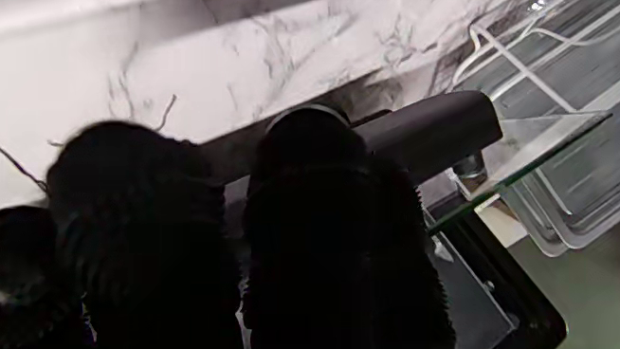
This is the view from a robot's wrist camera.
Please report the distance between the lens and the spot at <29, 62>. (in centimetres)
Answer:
16.3 cm
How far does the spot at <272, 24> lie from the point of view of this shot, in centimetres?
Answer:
22.5 cm
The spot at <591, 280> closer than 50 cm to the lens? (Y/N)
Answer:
N
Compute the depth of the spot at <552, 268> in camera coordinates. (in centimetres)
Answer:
92.0 cm
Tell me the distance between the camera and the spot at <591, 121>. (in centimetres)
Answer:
32.7 cm
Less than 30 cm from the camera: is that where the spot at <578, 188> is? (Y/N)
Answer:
N
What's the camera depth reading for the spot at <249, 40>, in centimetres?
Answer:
22.6 cm
